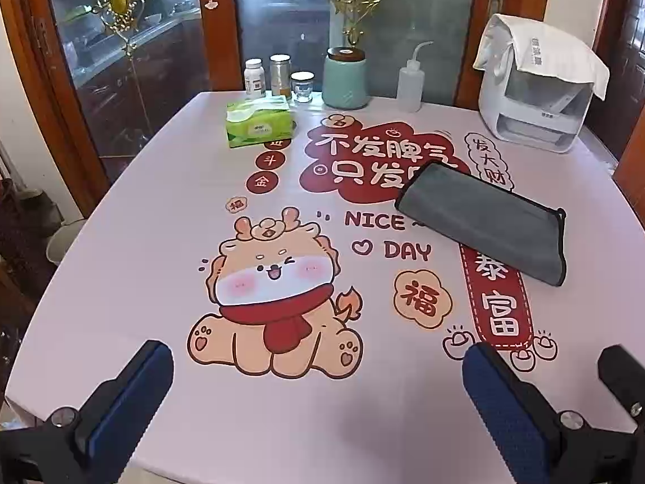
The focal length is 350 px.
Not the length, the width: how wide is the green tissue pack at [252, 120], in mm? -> Somewhere near 132 mm.
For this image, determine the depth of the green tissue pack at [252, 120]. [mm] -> It's roughly 636 mm from the lens.
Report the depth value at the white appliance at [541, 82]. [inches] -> It's about 23.1 in away.
